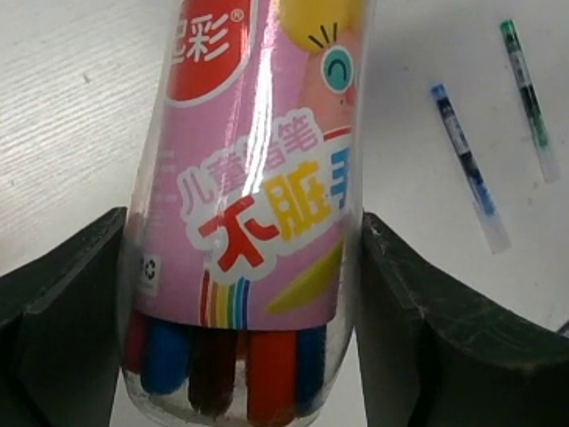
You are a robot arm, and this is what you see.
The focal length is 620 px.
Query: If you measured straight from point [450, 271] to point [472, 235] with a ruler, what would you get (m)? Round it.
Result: Close to 0.04 meters.
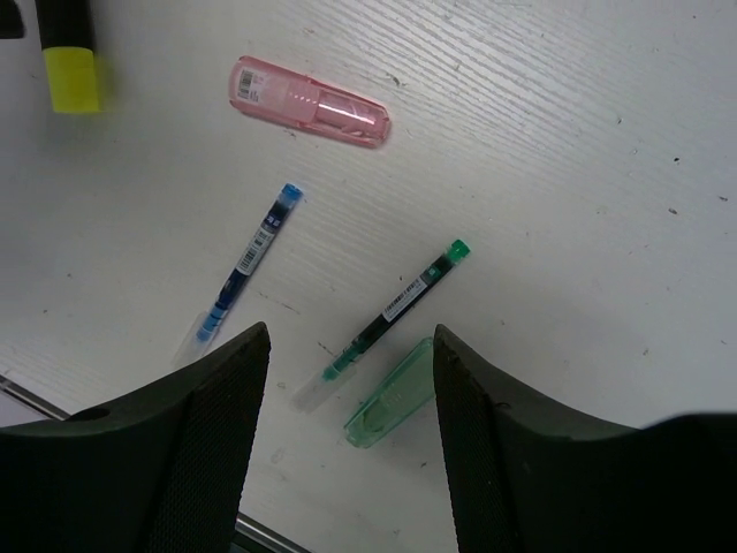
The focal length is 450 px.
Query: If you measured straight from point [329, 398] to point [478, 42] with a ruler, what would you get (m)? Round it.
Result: Close to 0.21 meters.
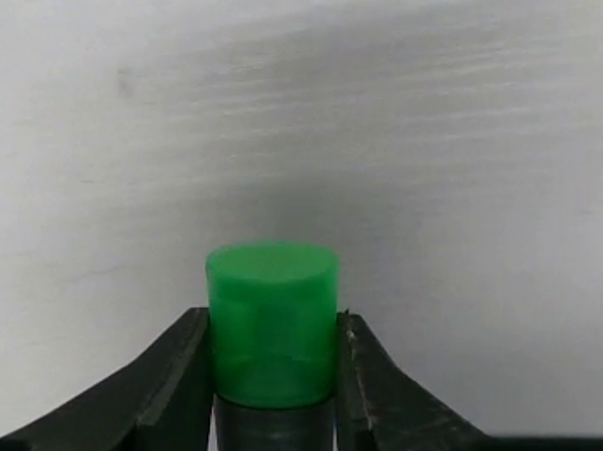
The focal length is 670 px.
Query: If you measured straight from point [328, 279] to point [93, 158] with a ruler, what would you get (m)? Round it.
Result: Close to 0.08 meters.
